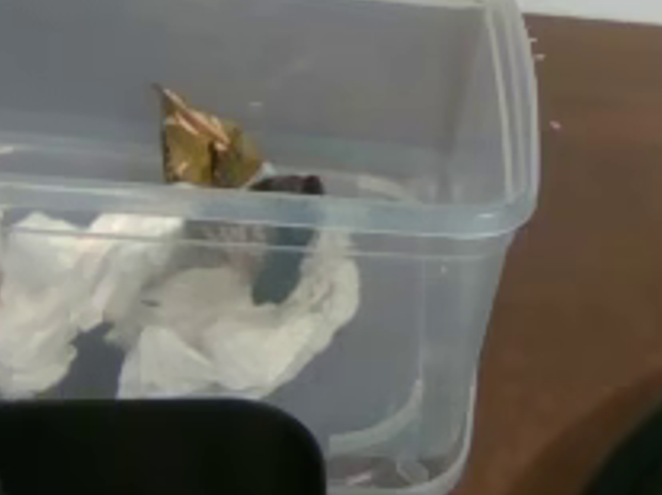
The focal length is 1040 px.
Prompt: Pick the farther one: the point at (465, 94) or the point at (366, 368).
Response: the point at (465, 94)

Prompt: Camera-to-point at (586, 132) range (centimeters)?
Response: 50.7 cm

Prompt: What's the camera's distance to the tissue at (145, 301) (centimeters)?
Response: 27.9 cm

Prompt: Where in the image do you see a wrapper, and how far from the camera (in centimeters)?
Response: (209, 145), 41.0 cm

